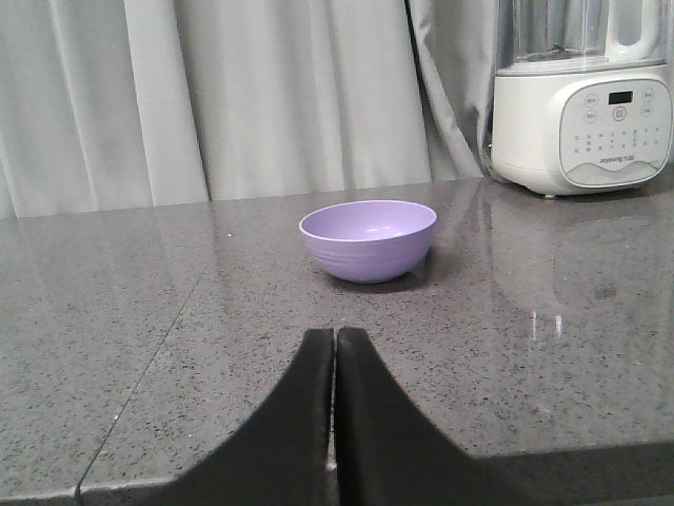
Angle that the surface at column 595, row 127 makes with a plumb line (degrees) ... 1 deg
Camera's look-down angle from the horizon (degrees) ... 20 deg
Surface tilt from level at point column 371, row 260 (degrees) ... 67 deg
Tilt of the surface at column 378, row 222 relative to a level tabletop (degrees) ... 77 deg
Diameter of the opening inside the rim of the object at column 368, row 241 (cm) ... 12.5 cm
